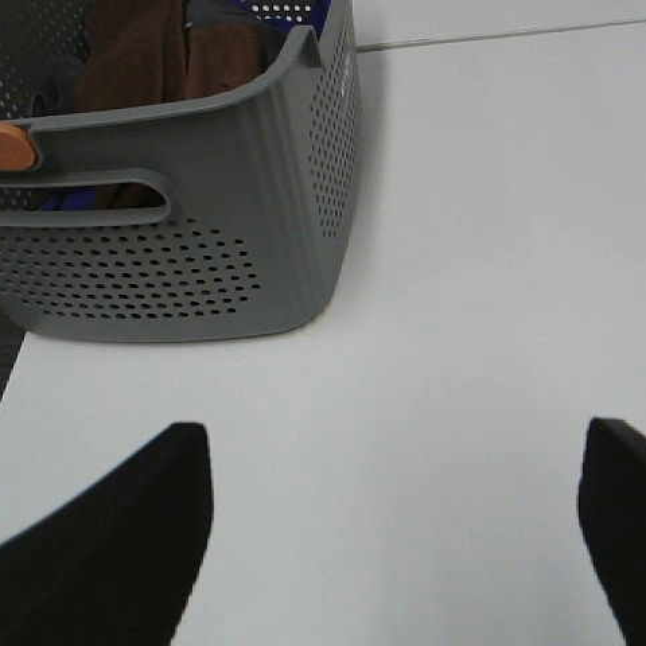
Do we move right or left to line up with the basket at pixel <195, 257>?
Left.
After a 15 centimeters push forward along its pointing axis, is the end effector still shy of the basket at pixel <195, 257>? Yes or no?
Yes.
